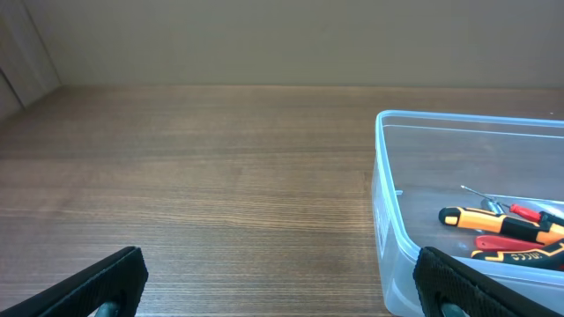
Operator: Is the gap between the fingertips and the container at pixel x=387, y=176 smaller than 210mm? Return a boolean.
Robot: True
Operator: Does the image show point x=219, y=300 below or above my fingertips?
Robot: Below
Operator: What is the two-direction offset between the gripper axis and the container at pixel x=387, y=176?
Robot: Right by 82mm / down by 37mm
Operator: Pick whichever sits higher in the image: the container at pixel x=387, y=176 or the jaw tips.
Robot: The container at pixel x=387, y=176
